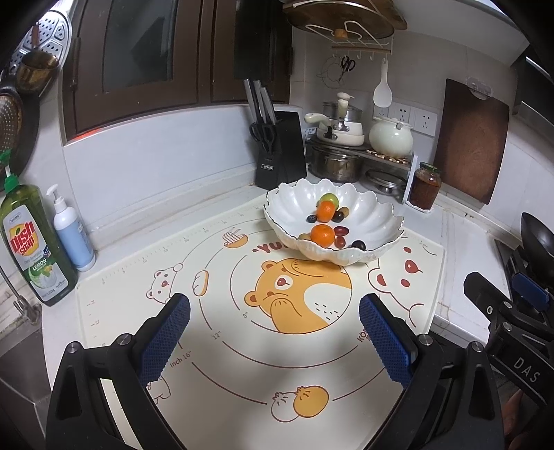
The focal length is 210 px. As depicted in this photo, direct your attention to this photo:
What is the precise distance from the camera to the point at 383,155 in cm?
59.4

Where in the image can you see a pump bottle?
[71, 235]

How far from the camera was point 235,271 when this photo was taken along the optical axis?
35.1 centimetres

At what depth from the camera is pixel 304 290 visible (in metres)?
0.322

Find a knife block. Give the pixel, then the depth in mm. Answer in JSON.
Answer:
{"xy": [280, 149], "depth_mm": 549}

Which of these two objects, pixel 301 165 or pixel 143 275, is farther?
pixel 301 165

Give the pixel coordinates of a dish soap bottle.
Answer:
(31, 242)

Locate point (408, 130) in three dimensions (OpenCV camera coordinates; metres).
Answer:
(0.442, -0.347, 0.540)

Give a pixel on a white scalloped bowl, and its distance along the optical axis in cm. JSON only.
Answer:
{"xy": [298, 211], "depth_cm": 49.5}

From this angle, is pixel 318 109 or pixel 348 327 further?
pixel 318 109

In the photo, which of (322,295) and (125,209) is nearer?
(322,295)

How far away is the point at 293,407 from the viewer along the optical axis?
175 millimetres

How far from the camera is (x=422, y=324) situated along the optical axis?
0.253 m

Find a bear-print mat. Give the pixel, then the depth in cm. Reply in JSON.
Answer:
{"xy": [222, 332], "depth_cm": 25.5}

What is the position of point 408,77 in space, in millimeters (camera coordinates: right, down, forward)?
(495, -586, 505)

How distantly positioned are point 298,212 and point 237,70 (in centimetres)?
49.3

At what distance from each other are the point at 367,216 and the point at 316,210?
0.126 meters

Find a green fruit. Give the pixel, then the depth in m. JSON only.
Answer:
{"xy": [329, 199], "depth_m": 0.479}

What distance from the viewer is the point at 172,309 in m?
0.089

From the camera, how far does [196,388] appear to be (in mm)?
186

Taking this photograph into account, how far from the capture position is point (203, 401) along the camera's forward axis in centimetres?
17.4

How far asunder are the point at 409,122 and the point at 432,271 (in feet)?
1.908

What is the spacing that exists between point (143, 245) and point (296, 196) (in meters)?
0.366
